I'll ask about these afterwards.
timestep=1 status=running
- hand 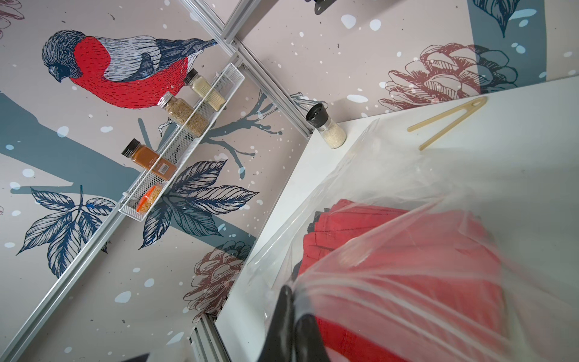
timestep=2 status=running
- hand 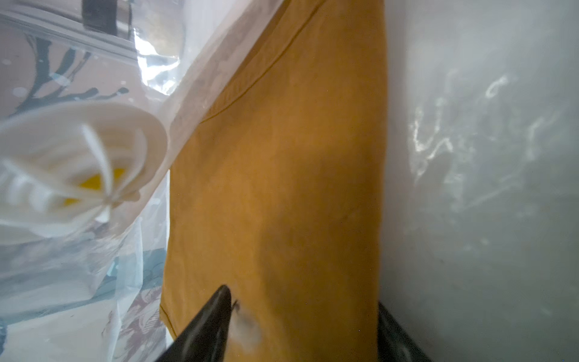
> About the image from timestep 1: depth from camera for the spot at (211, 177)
26.4 inches or so.
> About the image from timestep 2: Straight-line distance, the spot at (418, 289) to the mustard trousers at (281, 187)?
They're about 2.8 inches apart.
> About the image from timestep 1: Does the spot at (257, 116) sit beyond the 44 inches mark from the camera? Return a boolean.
false
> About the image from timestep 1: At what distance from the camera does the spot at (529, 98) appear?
13.8 inches.
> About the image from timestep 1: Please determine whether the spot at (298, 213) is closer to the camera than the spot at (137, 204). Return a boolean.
false
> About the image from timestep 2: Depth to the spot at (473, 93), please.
I'd estimate 2.7 inches.
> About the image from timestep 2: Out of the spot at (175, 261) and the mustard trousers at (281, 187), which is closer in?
The mustard trousers at (281, 187), it seems.
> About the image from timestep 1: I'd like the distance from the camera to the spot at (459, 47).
15.9 inches, roughly.
